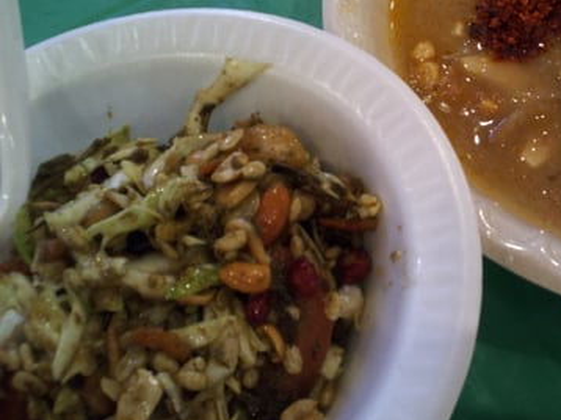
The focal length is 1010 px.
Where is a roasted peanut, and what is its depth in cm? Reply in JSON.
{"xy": [246, 276], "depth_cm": 30.1}
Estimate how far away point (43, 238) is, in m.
0.309
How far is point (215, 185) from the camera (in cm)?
31.1
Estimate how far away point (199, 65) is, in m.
0.339
